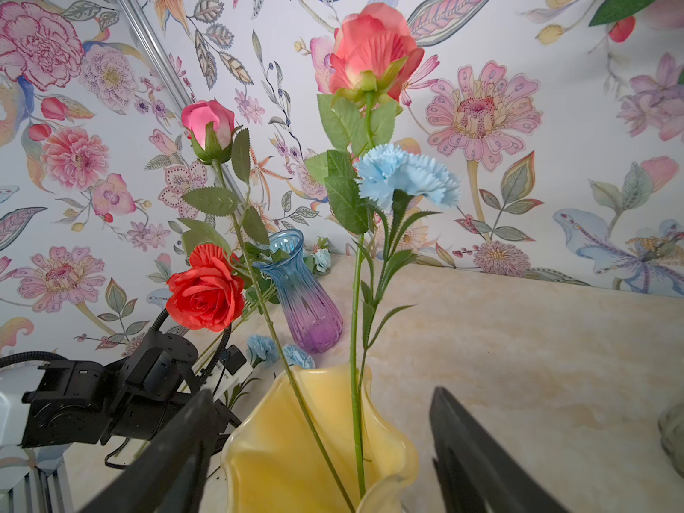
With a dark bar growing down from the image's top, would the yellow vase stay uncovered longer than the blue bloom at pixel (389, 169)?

Yes

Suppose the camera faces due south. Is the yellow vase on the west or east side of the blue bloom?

East

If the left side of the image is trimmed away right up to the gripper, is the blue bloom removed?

No

